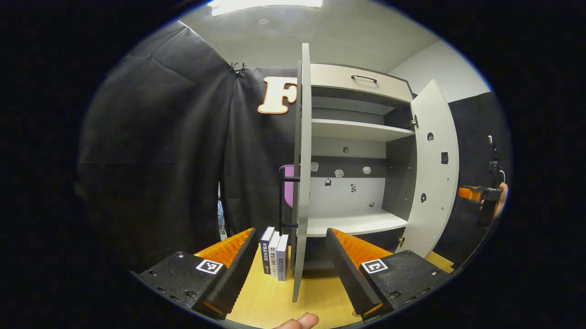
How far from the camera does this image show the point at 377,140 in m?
0.693

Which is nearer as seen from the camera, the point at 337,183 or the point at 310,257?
the point at 310,257

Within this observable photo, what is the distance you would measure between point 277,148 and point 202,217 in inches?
22.00

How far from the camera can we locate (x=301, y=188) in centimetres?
20.2

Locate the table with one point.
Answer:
[274,296]

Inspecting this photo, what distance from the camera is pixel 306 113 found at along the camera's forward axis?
0.204 meters

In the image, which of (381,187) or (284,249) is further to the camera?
(381,187)

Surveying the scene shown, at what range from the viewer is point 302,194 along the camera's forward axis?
0.662ft

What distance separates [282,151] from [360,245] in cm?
72.2

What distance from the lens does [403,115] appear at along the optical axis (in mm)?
507

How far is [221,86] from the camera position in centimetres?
63.6

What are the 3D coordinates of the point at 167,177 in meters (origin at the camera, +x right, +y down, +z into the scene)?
(-0.423, 0.044, 0.361)

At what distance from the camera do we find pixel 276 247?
468 millimetres

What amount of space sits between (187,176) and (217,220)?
0.348m

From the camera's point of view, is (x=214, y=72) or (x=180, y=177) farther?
(x=214, y=72)

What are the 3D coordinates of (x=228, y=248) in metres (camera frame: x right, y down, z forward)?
(-0.053, 0.077, 0.095)

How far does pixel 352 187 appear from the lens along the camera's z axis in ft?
2.321

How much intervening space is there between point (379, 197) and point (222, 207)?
0.889 metres
